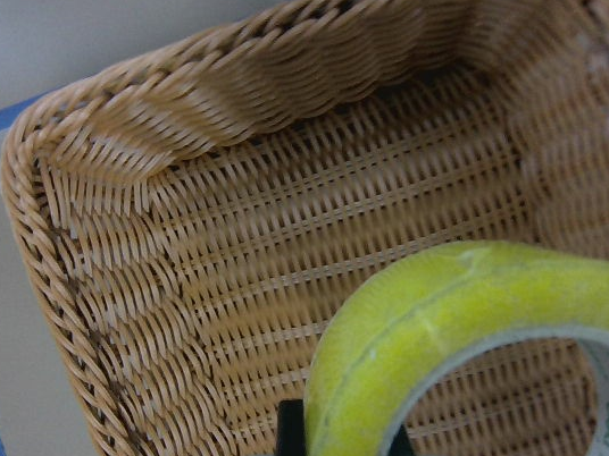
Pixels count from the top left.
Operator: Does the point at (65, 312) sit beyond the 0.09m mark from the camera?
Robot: yes
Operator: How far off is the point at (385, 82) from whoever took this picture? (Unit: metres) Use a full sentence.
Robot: The camera is separated from the point at (385, 82) by 0.245m.
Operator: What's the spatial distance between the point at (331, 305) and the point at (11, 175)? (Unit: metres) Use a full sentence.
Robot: The point at (331, 305) and the point at (11, 175) sit about 0.153m from each other.
